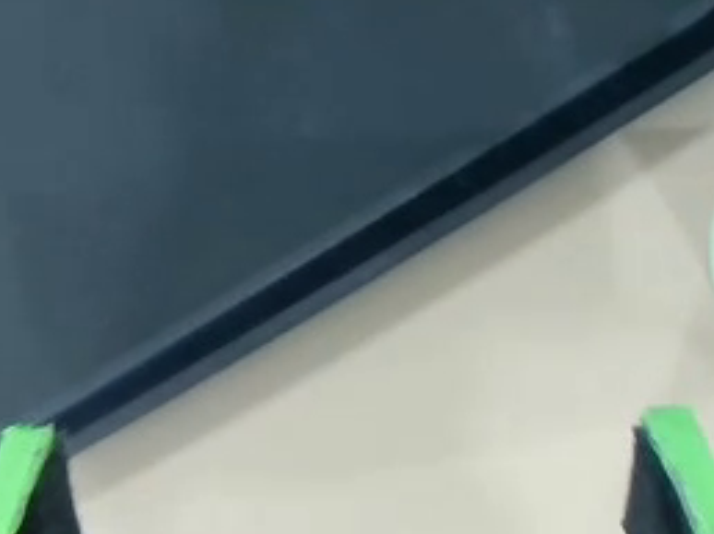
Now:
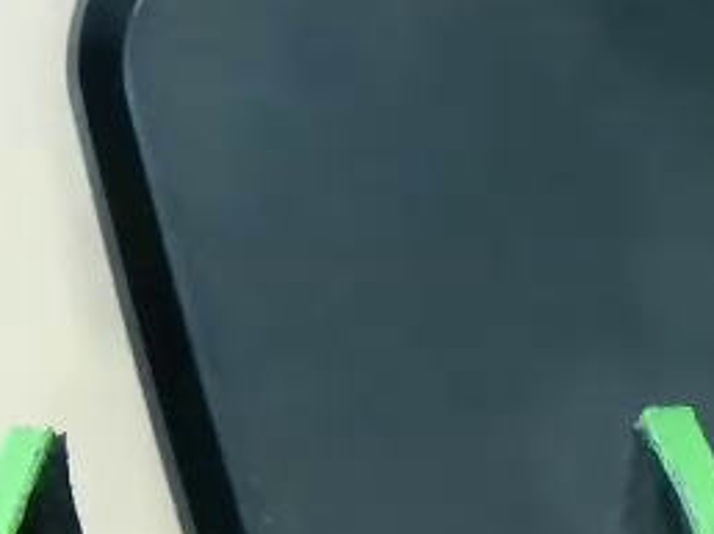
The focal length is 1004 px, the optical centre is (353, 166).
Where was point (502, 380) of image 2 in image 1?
out of view
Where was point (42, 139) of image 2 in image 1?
out of view
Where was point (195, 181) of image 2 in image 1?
out of view
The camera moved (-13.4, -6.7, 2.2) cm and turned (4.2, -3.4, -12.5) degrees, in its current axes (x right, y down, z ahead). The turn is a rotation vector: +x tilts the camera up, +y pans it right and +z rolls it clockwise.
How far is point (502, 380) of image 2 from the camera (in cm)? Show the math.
Match in image 1: out of view, so can't triangulate
Estimated depth: about 26.2 cm
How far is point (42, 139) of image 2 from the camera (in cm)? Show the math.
Match in image 1: out of view, so can't triangulate
Estimated depth: about 30.0 cm
